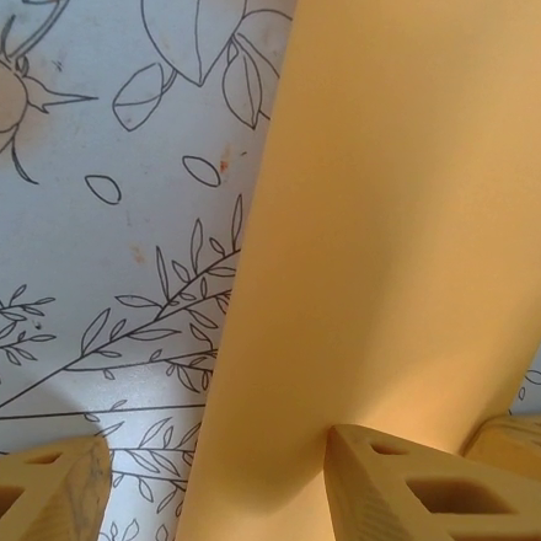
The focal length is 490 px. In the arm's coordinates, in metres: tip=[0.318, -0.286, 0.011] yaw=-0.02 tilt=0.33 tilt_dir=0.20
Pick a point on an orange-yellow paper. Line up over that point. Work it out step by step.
Orange-yellow paper: at (427, 212)
Where the gripper would land: (209, 445)
Gap right in the picture ≈ 0.043 m
Gap up in the picture ≈ 0.043 m
Picture right, in the arm's axes = (cos(yaw), sin(yaw)) = (cos(-0.02), sin(-0.02)) = (1.000, -0.020)
Picture up, in the arm's axes = (-sin(yaw), cos(yaw)) = (0.020, 1.000)
Move = gap right * picture right + gap up * picture up = 0.043 * (1.000, -0.020) + 0.043 * (0.020, 1.000) = (0.044, 0.042) m
Goal = tip + move = (0.318, -0.286) + (0.044, 0.042) = (0.362, -0.244) m
Distance to move = sqrt(0.044^2 + 0.042^2) = 0.061 m
Lined up to begin with (within 0.02 m)? 0.061 >= 0.02, so no
